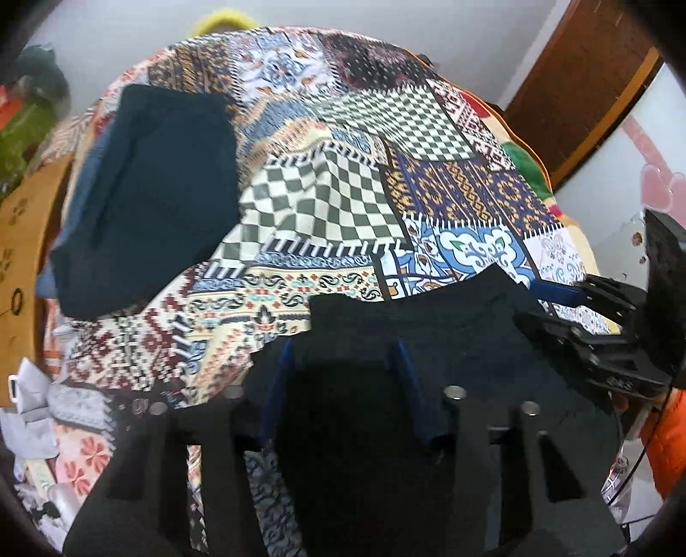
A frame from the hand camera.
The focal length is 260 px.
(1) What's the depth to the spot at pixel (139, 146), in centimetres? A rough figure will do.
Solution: 23cm
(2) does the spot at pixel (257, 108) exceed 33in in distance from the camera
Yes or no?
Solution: No
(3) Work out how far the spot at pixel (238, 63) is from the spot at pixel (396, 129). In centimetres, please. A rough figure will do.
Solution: 35cm
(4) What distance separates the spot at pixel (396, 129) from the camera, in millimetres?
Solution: 369mm
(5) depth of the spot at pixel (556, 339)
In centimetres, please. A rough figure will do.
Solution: 14cm
